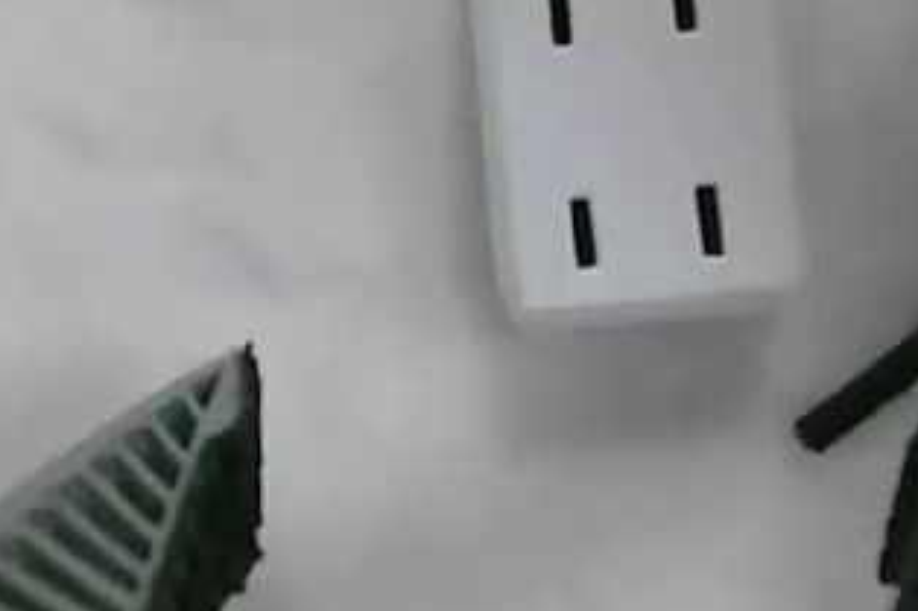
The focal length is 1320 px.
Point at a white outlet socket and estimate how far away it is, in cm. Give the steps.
Pixel: (618, 115)
Endpoints: (475, 70), (774, 37)
Size in pixels = sqrt((774 - 475)^2 + (70 - 37)^2) = 301 px
Actual size: about 3.3 cm
Depth = focal length * actual size / size in pixels = 1320 * 3.3 / 301 = 14.5 cm
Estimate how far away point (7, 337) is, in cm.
16.9
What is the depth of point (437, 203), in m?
0.158
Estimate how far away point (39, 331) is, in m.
0.168
